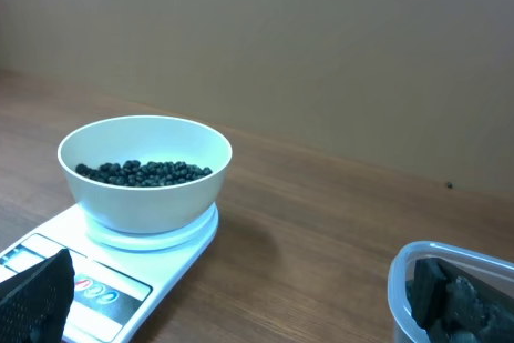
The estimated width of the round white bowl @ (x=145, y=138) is 0.134 metres.
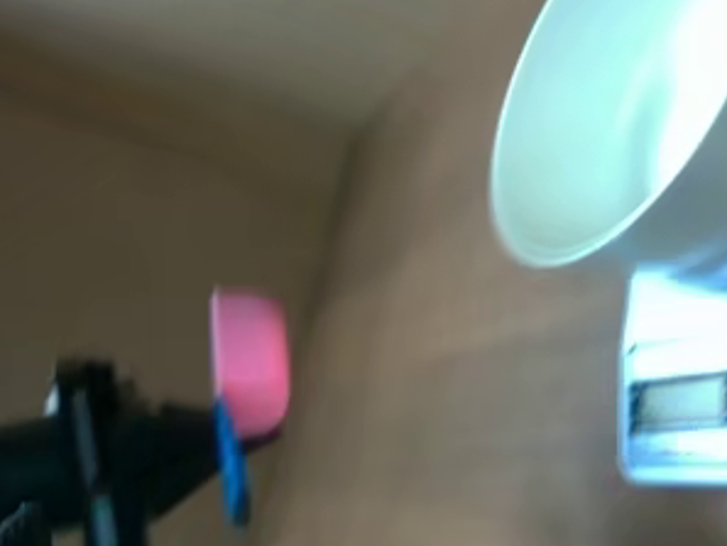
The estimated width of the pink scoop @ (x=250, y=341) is 0.034 metres.
